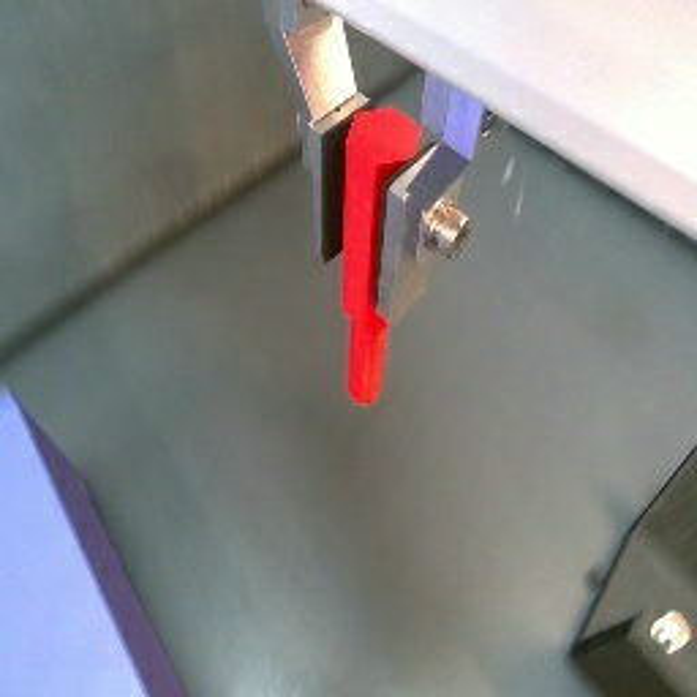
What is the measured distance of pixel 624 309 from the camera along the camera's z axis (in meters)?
0.260

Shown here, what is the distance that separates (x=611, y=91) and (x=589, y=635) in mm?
172

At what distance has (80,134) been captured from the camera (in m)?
0.240

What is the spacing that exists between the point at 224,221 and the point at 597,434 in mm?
243

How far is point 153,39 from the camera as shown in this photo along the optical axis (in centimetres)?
25.8

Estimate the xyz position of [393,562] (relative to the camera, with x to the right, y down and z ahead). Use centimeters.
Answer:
(2.4, 7.1, 19.0)

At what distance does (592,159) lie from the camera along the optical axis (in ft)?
0.218

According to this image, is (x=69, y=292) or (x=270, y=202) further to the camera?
(x=270, y=202)

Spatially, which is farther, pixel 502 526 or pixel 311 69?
pixel 502 526

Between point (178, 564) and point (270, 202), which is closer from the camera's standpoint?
point (178, 564)

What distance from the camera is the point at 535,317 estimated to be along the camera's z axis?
0.839ft

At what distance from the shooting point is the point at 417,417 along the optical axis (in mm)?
223

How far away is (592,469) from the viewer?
8.36 inches

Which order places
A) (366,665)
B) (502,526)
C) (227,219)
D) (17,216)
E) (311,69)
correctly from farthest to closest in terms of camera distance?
(227,219)
(17,216)
(502,526)
(366,665)
(311,69)

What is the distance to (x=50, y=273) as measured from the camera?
0.237m

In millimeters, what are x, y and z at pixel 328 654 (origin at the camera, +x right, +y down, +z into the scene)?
(-5, 93, 173)

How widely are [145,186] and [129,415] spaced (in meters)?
0.109

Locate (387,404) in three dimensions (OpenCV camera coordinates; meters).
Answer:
(0.025, 0.021, 0.227)

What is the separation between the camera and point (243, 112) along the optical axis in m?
0.291

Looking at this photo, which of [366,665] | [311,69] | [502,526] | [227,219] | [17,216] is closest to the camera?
[311,69]

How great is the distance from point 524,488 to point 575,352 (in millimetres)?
78

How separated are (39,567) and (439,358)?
0.629 ft
